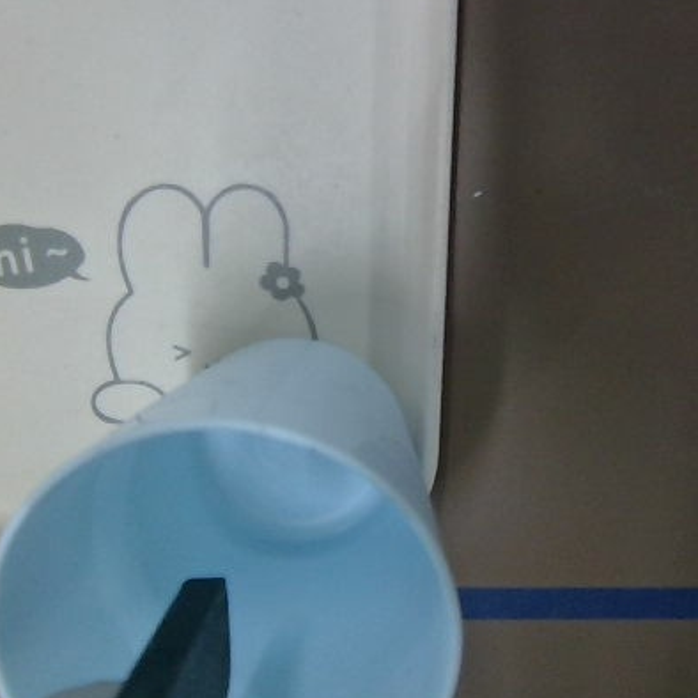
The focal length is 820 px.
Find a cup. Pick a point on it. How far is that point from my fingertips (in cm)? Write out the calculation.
Where the fingertips would meet: at (486, 594), depth ≈ 16.0 cm
Cup: at (270, 477), depth ≈ 21.5 cm
Forward = object depth - fingertip depth = 21.5 - 16.0 = 5.5 cm
Right of the fingertips ≈ -5.2 cm
Down from the fingertips ≈ -1.1 cm
Total distance = √(forward² + right² + down²) = √(5.5² + (-5.2)² + (-1.1)²) = 7.6 cm
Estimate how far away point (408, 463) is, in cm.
16.6
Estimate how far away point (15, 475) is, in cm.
21.6
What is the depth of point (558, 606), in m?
0.227
